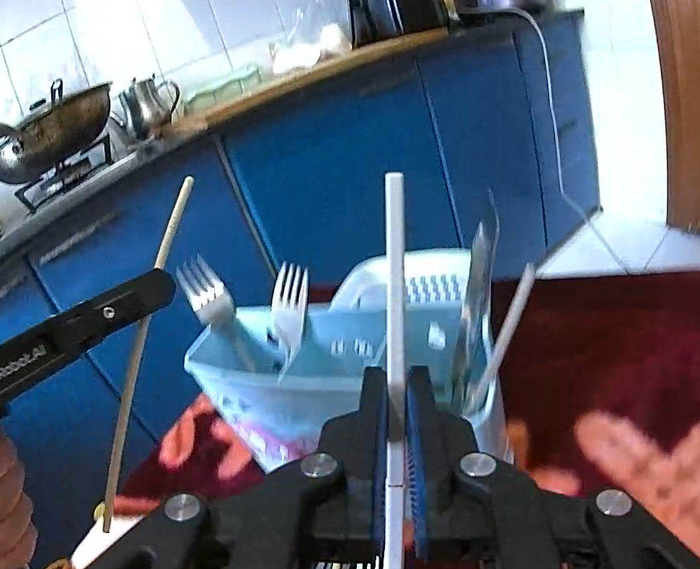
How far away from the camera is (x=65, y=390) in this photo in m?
0.655

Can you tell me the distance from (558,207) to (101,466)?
57.52 inches

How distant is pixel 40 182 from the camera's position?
0.761 m

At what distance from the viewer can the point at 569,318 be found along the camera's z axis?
1.262 ft

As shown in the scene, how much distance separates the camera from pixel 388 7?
99.5cm

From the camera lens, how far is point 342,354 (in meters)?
0.296

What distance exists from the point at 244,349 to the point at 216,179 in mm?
485

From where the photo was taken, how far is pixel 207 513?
69 millimetres

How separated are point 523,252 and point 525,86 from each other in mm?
504

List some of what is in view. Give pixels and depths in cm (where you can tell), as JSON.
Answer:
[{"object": "smooth white plastic spoon", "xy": [394, 272]}, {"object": "pale blue utensil basket", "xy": [246, 394], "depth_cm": 25.6}]

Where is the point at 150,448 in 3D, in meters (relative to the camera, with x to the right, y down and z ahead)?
(-0.403, 0.327, 0.776)

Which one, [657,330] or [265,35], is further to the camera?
[265,35]

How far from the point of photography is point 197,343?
296mm

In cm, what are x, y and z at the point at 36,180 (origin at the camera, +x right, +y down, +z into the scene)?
(-66.2, -20.5, 73.5)

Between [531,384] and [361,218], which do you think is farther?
[361,218]

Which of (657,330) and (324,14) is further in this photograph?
(324,14)

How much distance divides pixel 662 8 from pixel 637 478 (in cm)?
132.9

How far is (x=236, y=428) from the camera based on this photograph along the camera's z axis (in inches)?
11.63
